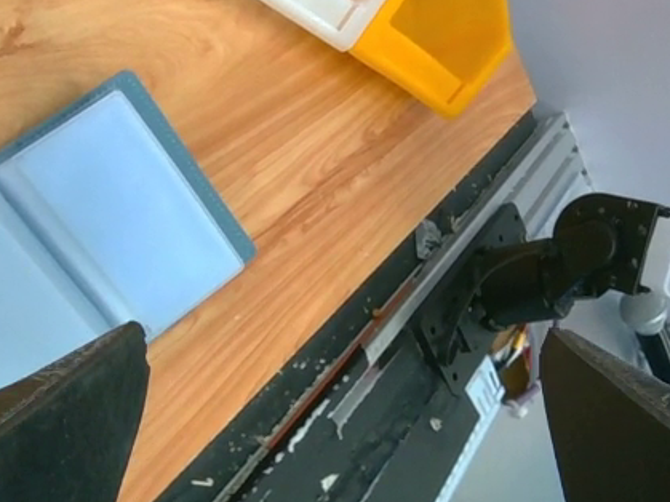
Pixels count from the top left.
camera to the point at (x=200, y=181) distance pls
Give it in mm. -> 315mm
At what distance from the camera does the point at (x=581, y=119) appear, in mm? -> 766mm
Find the depth of the point at (x=658, y=411). Give it in mm. -> 96mm
Which is nearest the camera out of the point at (x=43, y=410) and the point at (x=224, y=56)? -> the point at (x=43, y=410)
